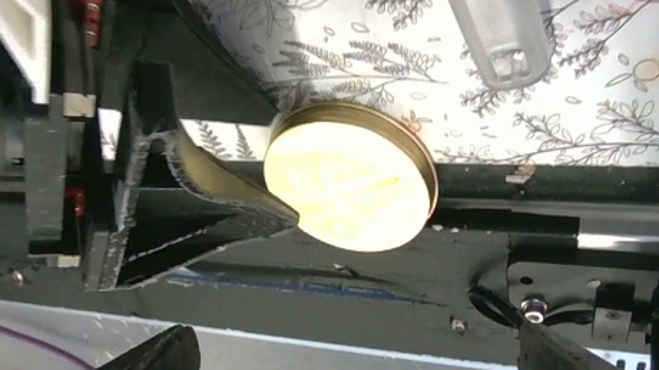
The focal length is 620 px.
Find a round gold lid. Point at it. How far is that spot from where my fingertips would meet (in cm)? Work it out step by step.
Where the fingertips would meet: pixel (356, 334), depth ~ 14.9 cm
Round gold lid: pixel (351, 172), depth ~ 28.6 cm
Forward = object depth - fingertip depth = 28.6 - 14.9 = 13.7 cm
Right of the fingertips ~ -0.3 cm
Down from the fingertips ~ -5.8 cm
Distance = sqrt(forward**2 + right**2 + down**2) = sqrt(13.7**2 + (-0.3)**2 + (-5.8)**2) = 14.9 cm
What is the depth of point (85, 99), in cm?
15.4
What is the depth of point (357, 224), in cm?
31.0
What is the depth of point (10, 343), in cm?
62.1
